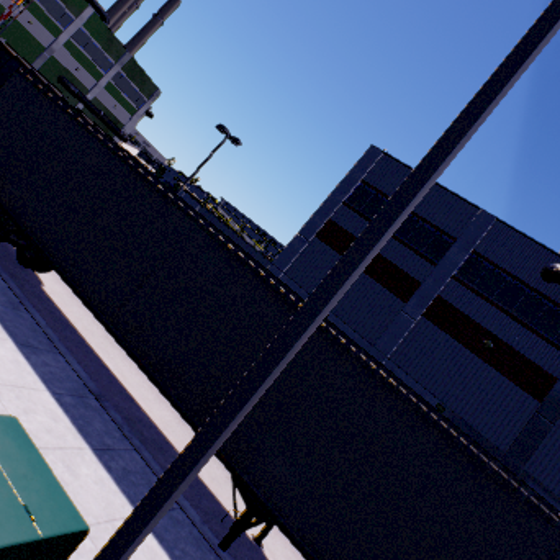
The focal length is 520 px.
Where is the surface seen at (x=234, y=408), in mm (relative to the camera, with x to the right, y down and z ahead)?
(-373, 1026, 4495)

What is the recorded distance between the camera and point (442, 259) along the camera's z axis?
97.7 feet

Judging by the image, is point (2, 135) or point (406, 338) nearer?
point (2, 135)

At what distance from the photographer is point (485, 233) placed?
1168 inches

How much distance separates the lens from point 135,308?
1019 centimetres

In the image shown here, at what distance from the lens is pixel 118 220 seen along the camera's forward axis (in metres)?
10.9

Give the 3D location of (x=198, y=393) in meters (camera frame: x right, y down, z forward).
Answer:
(-1.40, 1.89, 9.34)

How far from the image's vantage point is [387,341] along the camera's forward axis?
29499 mm

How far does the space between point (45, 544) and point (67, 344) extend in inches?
320

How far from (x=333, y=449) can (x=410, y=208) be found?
4.99 meters

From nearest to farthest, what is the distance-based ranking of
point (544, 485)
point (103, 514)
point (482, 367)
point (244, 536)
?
point (103, 514)
point (244, 536)
point (544, 485)
point (482, 367)

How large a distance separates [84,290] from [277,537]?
6525mm

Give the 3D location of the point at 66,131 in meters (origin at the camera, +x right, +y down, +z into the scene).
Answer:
(-5.11, -3.58, 12.15)

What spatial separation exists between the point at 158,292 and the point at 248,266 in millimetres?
1862

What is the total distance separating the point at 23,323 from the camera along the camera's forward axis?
33.7 feet

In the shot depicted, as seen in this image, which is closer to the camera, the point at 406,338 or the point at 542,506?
the point at 542,506

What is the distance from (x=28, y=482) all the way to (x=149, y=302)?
18.6 ft

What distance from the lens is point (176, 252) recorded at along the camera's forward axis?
1027 centimetres

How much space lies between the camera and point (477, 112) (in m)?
4.57

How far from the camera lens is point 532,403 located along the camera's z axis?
1057 inches

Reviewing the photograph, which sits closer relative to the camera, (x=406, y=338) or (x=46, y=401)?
(x=46, y=401)

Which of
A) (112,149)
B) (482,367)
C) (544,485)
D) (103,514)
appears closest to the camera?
(103,514)

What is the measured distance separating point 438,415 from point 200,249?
16.7 feet
